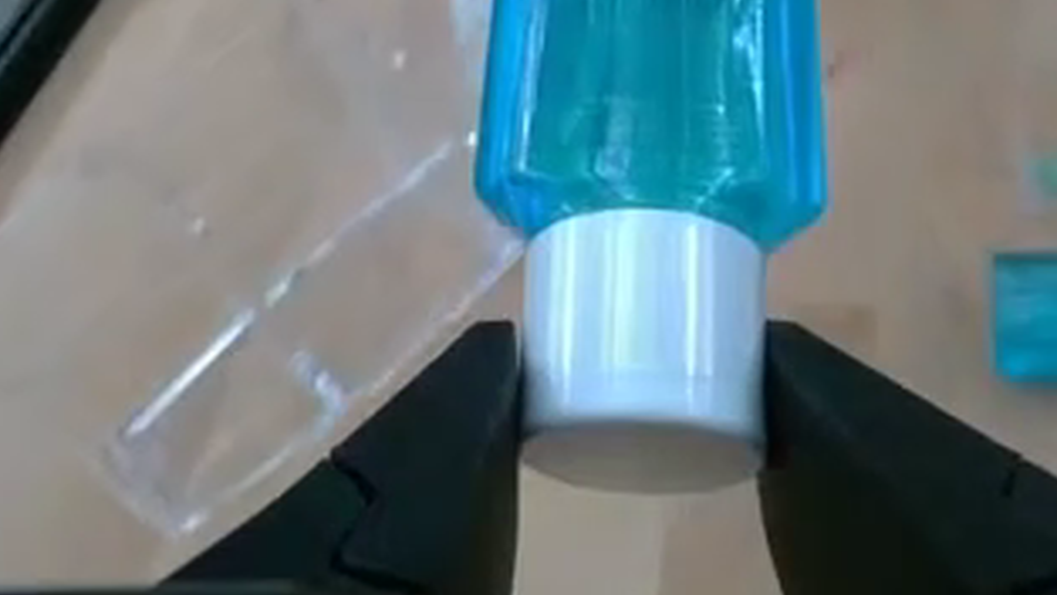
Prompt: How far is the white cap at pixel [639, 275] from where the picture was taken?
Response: ~9.4 cm

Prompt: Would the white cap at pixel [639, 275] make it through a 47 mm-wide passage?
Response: yes

